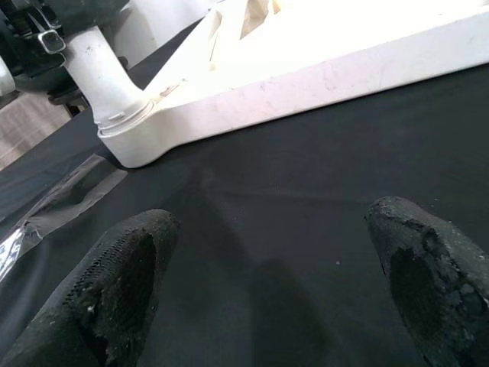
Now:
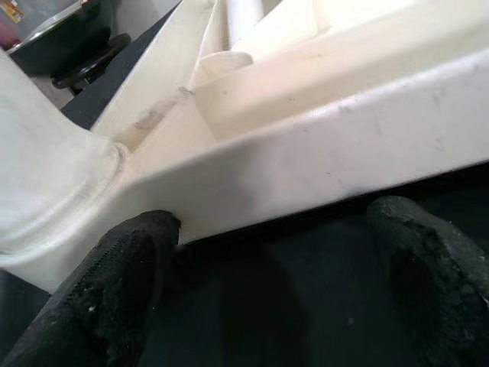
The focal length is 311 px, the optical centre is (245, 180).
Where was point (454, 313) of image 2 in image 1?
on the gripper
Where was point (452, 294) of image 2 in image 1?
on the gripper
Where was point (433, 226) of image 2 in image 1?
on the gripper
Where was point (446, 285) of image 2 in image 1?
on the gripper
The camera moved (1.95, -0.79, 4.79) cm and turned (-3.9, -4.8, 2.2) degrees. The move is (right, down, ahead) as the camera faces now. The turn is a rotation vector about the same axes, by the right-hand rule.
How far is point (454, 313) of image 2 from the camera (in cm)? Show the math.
Same point in image 1: it moves with the camera, so can't triangulate
Depth by eye ~ 6.1 cm
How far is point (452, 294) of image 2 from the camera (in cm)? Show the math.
Same point in image 1: it moves with the camera, so can't triangulate
Depth by eye ~ 6.1 cm
